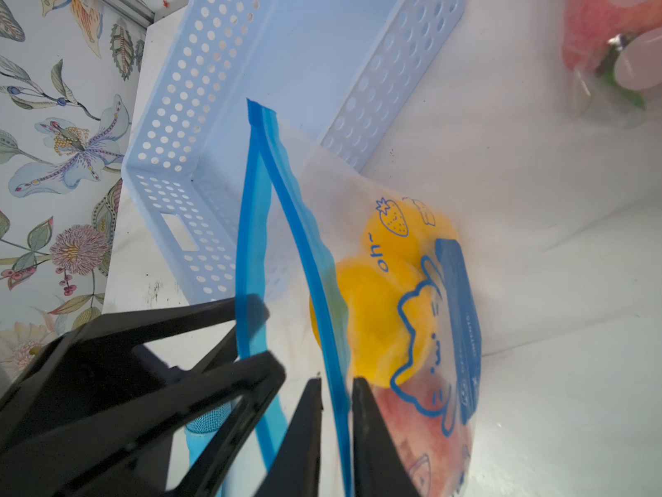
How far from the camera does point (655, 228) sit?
0.159m

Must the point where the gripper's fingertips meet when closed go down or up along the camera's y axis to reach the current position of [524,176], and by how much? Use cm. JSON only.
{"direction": "up", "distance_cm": 9.5}

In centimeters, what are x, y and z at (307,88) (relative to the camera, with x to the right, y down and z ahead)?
(-2.6, -16.5, 30.0)

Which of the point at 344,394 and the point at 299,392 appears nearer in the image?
the point at 344,394

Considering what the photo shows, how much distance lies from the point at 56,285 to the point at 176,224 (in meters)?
0.387

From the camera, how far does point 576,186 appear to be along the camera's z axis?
0.584 feet

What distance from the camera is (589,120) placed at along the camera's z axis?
0.577 feet

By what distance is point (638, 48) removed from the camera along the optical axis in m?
0.127

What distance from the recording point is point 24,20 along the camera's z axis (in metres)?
0.428

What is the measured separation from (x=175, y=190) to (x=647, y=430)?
0.470m

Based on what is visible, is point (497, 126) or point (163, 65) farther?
point (163, 65)

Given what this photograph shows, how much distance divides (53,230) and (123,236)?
129 mm

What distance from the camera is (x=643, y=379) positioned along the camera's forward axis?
0.522 feet

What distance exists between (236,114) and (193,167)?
0.326 feet

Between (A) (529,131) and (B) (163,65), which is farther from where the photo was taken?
(B) (163,65)

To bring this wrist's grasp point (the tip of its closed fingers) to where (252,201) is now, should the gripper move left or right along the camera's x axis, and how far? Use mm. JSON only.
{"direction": "left", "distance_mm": 33}

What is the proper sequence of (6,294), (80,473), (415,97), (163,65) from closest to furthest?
1. (80,473)
2. (415,97)
3. (163,65)
4. (6,294)

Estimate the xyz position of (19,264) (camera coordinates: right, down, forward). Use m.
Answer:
(-0.533, 0.025, 0.481)

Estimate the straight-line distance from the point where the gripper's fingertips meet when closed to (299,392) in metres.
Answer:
0.204

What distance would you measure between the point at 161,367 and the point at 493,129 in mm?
253

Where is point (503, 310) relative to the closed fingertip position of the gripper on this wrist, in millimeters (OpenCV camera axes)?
(120, -7, 99)

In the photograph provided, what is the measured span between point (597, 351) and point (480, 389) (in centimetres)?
7.2

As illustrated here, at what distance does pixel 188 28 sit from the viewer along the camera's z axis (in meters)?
0.293

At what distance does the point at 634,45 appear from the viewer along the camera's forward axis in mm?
127

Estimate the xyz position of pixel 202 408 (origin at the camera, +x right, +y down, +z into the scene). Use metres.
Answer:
(-0.041, 0.048, 0.091)

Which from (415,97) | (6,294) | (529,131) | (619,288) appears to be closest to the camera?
(619,288)

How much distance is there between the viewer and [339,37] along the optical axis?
0.923 ft
